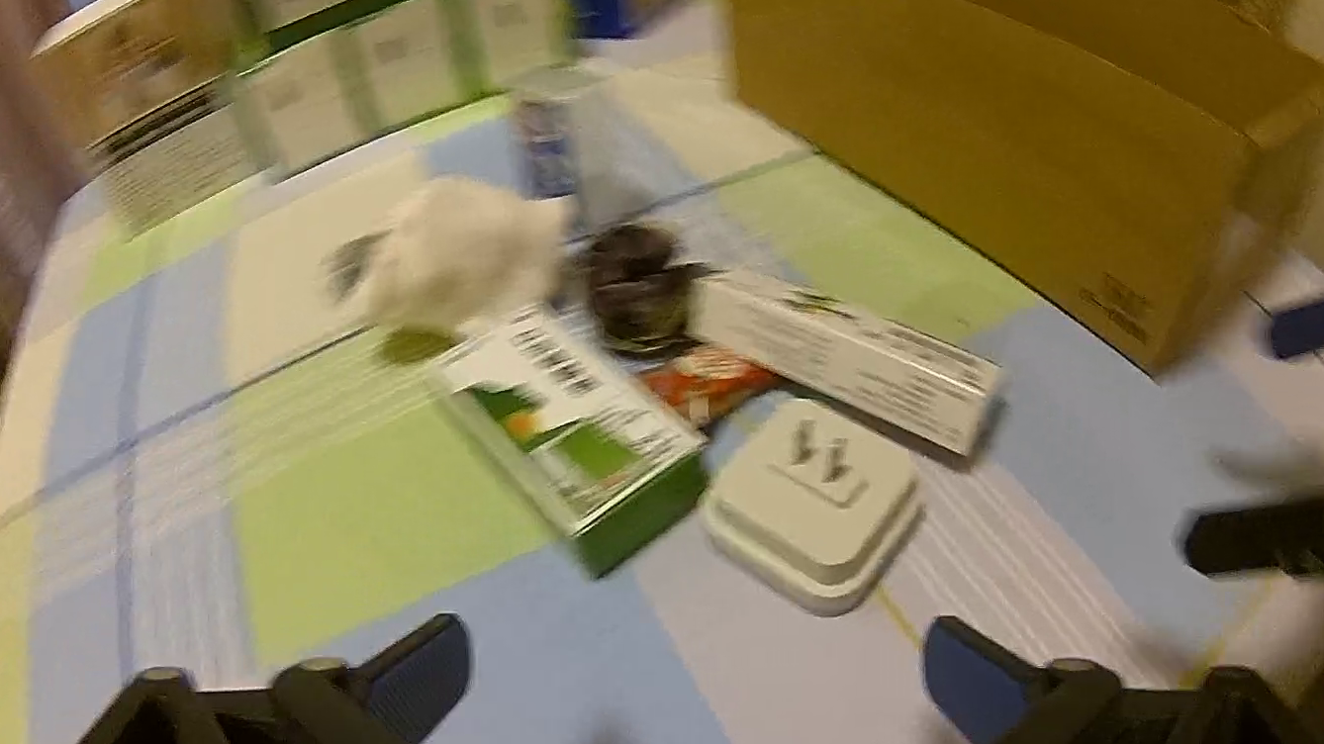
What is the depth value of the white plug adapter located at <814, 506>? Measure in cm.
Depth: 24.2cm.
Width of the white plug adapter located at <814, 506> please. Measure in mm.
Looks like 64mm.
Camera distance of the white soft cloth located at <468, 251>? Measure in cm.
About 31.6cm.
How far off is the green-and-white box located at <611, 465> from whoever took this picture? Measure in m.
Its depth is about 0.255m.
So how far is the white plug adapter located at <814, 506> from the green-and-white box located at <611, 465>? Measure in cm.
About 7.1cm apart.
